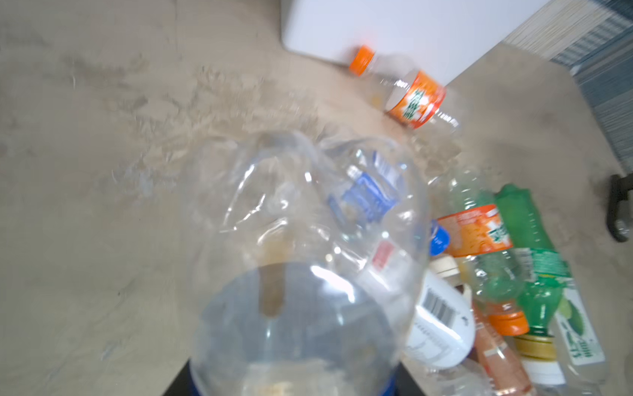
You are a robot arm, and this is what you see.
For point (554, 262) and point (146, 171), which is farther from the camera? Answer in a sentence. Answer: Of point (554, 262) and point (146, 171), the more remote from the camera is point (554, 262).
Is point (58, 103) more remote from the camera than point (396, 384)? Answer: yes
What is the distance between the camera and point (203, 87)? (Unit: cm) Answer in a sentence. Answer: The estimated depth of point (203, 87) from the camera is 25.0 centimetres.
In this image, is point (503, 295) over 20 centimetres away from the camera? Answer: yes
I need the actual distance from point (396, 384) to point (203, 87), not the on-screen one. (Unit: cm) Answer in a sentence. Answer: Point (396, 384) and point (203, 87) sit about 27.6 centimetres from each other.
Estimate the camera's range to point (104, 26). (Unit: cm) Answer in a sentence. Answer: The z-distance from the camera to point (104, 26) is 22.5 centimetres.
